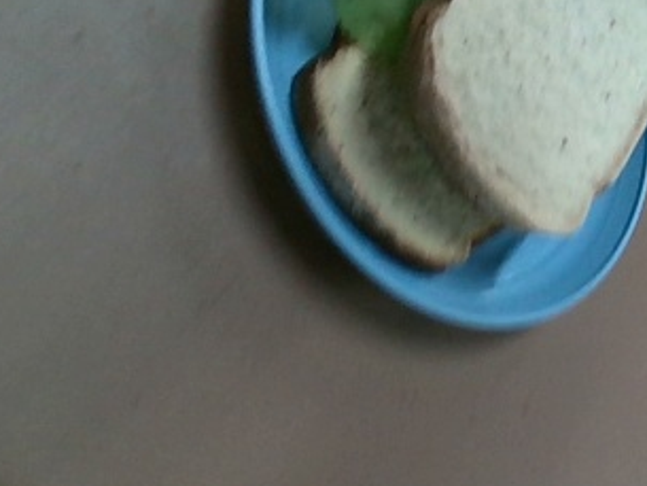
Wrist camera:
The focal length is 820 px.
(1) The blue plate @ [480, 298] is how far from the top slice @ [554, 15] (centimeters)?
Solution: Approx. 10.8 cm
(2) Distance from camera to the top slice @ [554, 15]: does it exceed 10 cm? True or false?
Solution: True
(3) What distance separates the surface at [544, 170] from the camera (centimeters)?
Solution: Approx. 28.5 cm
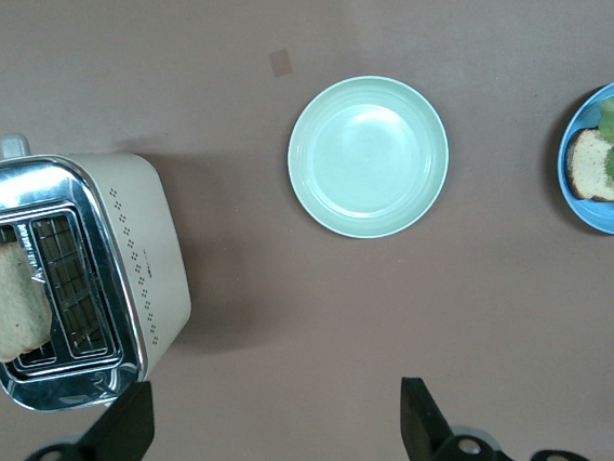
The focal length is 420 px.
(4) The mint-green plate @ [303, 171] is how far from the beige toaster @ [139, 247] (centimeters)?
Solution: Approx. 21.6 cm
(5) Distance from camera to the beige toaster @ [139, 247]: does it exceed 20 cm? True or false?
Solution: True
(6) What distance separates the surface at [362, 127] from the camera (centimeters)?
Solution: Approx. 52.8 cm
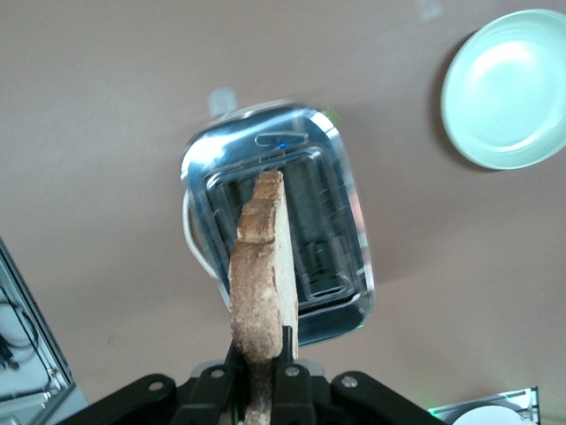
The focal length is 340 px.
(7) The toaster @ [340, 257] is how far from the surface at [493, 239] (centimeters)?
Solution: Approx. 32.4 cm
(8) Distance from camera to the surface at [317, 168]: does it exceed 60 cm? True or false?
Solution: False
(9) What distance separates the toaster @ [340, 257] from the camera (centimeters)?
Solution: Approx. 34.0 cm
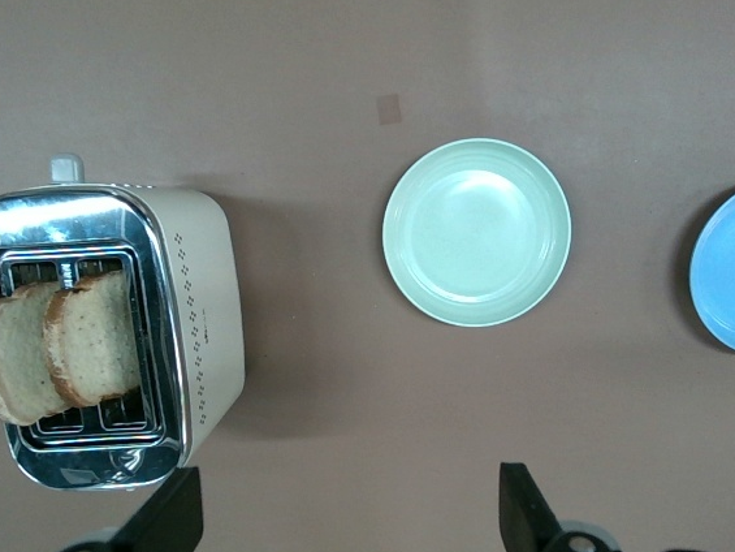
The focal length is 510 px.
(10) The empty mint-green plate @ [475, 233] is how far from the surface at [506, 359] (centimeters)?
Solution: Approx. 15.1 cm
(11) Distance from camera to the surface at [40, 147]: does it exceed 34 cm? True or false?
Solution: True
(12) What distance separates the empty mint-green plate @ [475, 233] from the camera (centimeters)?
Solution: Approx. 54.6 cm
